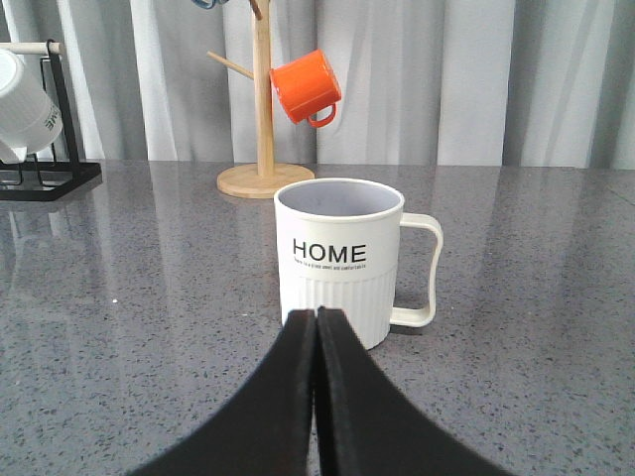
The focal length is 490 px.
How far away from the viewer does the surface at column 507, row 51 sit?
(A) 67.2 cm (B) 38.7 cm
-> A
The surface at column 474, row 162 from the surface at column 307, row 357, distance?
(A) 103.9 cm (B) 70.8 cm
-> B
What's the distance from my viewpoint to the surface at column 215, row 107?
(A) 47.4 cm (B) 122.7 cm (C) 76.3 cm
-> C
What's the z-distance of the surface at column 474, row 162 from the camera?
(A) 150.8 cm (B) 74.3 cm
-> B
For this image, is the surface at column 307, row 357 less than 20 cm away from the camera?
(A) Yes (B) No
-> A
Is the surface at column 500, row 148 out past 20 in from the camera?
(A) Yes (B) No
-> A
